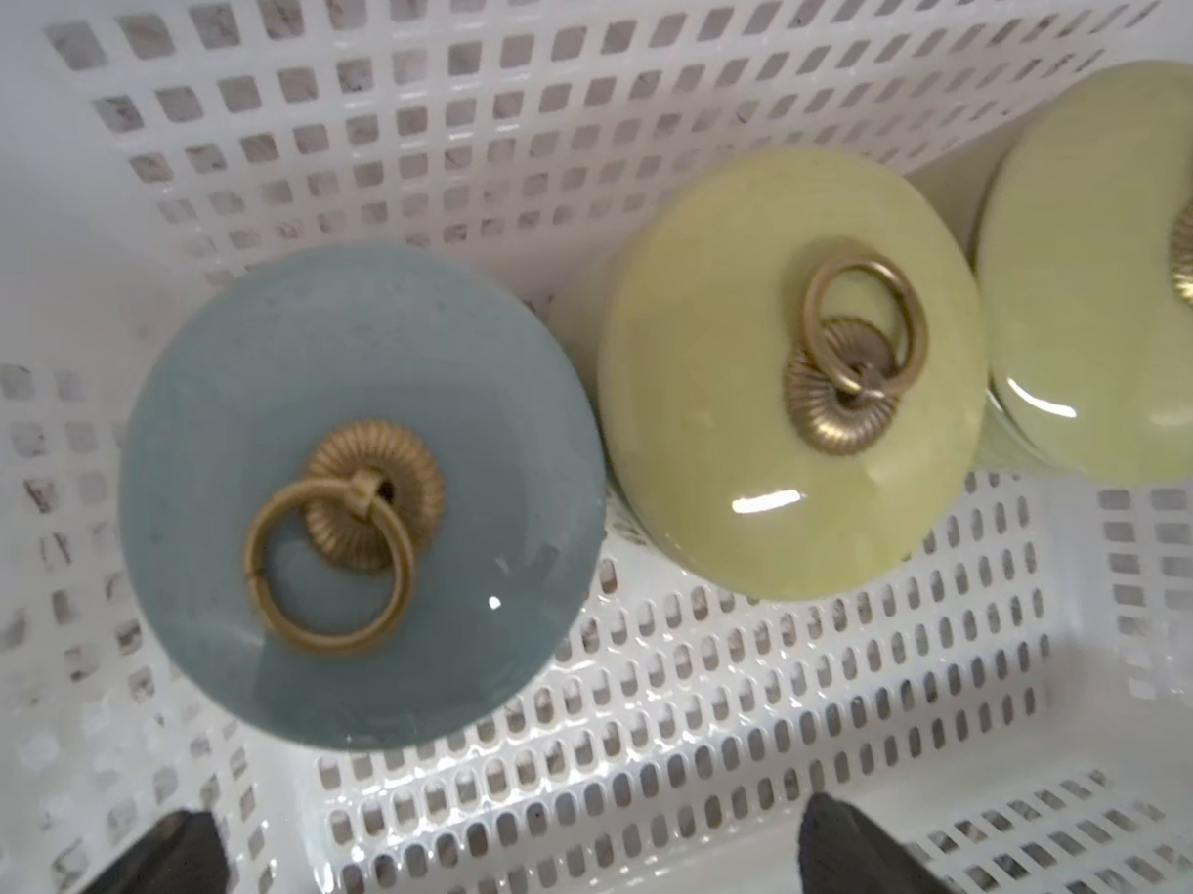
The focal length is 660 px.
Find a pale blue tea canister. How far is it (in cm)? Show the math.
Location: (363, 461)
Endpoints: (121, 492), (603, 501)
Size in pixels = sqrt((603 - 121)**2 + (501 - 492)**2) = 482 px
True size ~ 7.3 cm
Distance from the camera = focal length * true size / size in pixels = 660 * 7.3 / 482 = 10.0 cm
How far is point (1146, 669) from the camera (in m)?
0.216
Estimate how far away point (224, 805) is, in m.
0.162
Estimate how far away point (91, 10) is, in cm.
9.3
